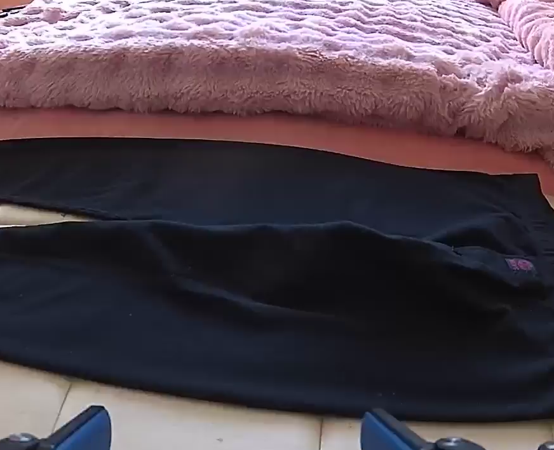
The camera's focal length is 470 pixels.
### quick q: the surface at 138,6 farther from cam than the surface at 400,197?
yep

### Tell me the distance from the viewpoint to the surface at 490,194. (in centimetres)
~56 cm

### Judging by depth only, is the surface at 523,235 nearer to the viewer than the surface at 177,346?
nope

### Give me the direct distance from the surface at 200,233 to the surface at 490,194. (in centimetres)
~37 cm

